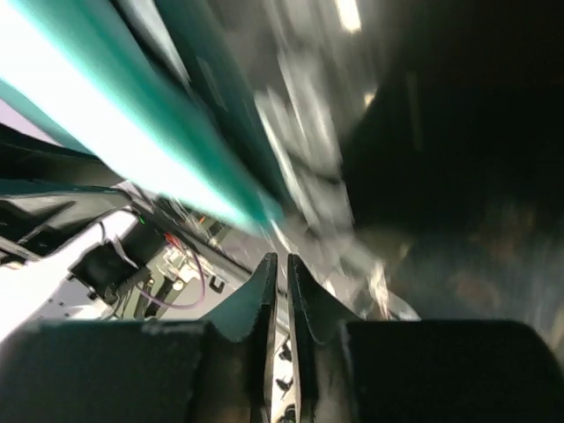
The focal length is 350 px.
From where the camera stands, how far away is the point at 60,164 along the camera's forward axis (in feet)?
0.842

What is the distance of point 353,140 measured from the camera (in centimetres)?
6.8

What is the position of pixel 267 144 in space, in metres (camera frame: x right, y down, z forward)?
(-0.005, -0.019, 0.092)

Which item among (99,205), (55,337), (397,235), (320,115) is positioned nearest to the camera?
(55,337)

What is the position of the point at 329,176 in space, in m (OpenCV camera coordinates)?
(0.011, -0.010, 0.086)

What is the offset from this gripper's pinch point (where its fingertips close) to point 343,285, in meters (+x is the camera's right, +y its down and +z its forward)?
(0.030, 0.014, 0.018)

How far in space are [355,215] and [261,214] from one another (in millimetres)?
39

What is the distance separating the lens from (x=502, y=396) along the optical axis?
0.030 metres

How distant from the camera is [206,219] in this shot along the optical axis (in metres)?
0.284

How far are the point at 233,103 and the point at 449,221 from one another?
0.057m

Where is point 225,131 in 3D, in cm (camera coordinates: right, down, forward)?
(-1.8, -2.5, 10.2)

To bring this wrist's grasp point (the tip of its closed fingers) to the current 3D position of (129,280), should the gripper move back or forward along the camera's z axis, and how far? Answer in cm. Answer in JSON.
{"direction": "forward", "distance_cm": 38.9}

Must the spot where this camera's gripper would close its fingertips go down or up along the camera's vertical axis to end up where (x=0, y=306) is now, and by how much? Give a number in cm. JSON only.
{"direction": "down", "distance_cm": 17.0}

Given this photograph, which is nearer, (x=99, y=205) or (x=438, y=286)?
(x=438, y=286)

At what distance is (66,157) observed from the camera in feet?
0.833

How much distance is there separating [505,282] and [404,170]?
0.037 meters

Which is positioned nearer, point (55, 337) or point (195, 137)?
point (55, 337)

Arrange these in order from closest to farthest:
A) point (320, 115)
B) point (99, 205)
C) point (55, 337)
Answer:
point (55, 337), point (320, 115), point (99, 205)

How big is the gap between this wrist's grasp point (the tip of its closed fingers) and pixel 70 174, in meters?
0.206

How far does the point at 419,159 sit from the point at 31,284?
90.2cm

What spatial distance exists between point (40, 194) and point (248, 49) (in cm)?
23.1

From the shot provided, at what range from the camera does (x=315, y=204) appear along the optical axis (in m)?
0.106

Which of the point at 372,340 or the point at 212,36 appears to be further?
the point at 212,36

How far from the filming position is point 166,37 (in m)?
0.079

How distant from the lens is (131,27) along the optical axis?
8.4cm

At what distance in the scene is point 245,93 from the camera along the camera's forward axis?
7.8 cm

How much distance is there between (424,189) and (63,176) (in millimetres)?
281
